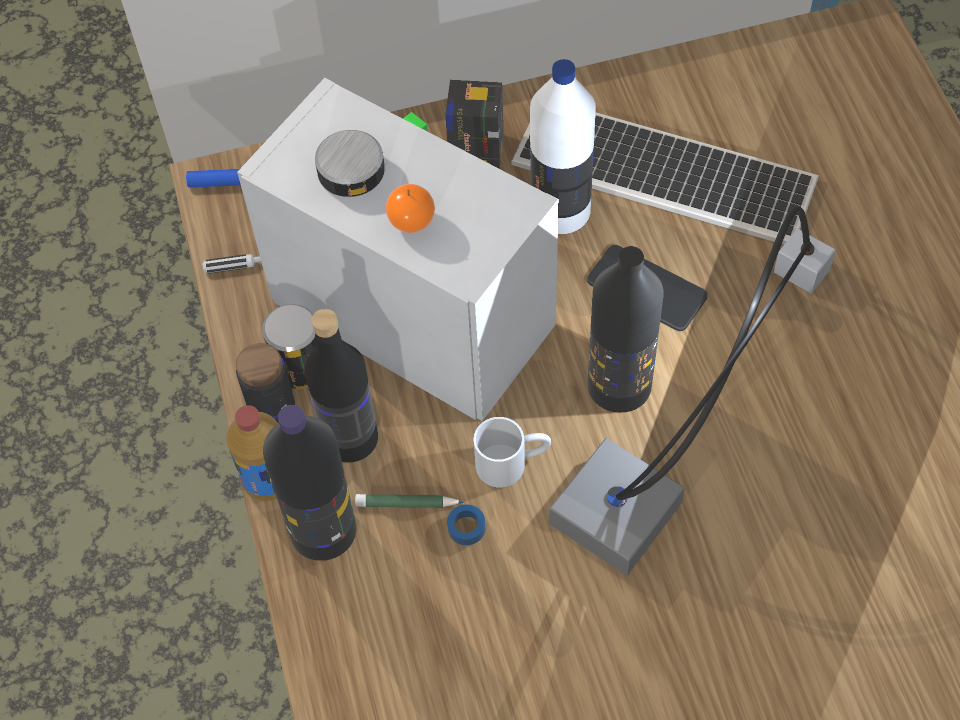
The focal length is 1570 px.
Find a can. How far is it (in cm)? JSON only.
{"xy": [291, 339], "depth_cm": 207.0}
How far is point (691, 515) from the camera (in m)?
2.043
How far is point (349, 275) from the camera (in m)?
2.010
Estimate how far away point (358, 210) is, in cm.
194.5
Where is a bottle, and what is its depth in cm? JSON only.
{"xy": [563, 144], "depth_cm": 209.7}
